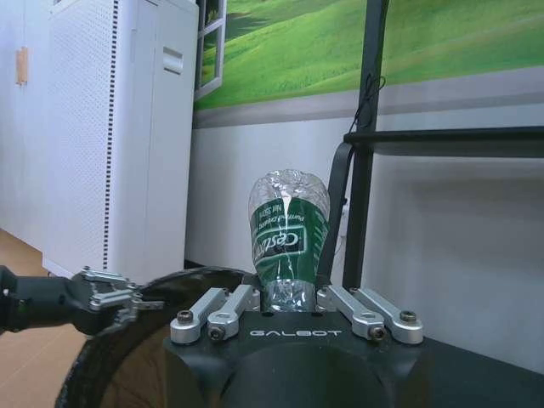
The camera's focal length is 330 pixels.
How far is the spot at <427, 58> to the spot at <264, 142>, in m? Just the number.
0.606
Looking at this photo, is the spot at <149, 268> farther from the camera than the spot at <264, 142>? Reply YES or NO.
NO
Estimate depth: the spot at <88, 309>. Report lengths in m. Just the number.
0.317
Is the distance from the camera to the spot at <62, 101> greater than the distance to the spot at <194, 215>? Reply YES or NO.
NO
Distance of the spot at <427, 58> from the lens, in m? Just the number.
0.896
